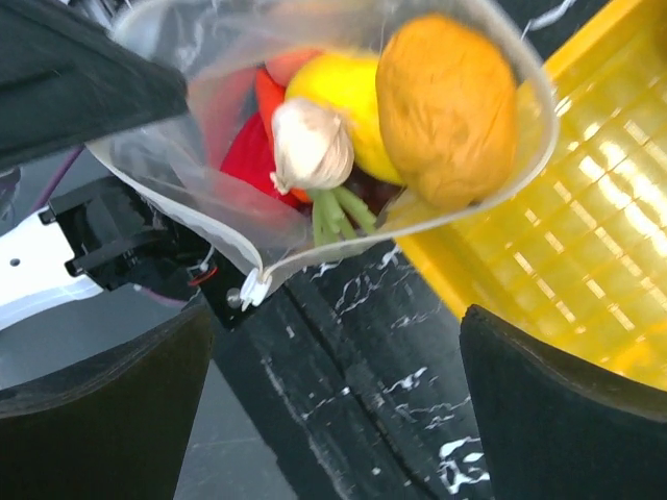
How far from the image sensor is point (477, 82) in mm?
186

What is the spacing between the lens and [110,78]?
144mm

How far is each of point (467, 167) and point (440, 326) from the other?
0.688ft

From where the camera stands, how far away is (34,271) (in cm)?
32.6

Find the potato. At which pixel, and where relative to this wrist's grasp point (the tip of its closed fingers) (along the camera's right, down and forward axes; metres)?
(445, 104), offset (0.052, -0.079, 0.037)

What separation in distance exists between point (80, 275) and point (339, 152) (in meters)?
0.224

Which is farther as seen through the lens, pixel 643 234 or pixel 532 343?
pixel 643 234

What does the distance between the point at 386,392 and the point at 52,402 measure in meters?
0.355

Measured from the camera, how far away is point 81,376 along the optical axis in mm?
86

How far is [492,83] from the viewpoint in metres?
0.188

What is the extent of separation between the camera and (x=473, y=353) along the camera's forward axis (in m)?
0.132

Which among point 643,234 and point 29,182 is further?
point 29,182

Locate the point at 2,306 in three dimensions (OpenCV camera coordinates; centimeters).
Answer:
(-23.5, 4.0, 32.1)

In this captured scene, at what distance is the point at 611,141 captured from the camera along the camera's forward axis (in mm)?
304

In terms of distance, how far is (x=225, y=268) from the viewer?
46.1 cm

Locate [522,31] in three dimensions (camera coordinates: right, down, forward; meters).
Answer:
(0.137, -0.158, 0.325)

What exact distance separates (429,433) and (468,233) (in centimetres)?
17.4

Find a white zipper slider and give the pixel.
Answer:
(252, 288)

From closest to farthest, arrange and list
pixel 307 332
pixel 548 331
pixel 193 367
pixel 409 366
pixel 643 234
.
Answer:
pixel 193 367
pixel 643 234
pixel 548 331
pixel 409 366
pixel 307 332
